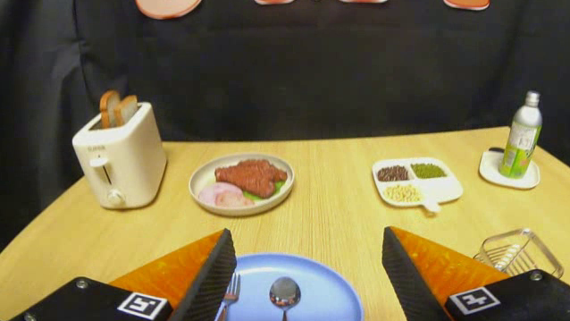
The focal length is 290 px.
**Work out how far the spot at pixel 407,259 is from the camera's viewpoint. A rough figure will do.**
112 millimeters

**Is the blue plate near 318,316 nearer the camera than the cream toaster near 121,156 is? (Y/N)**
Y

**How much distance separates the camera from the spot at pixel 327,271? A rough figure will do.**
327 millimeters

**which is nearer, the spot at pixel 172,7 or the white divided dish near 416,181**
the white divided dish near 416,181

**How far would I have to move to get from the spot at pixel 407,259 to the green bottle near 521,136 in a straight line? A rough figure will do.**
468 millimeters

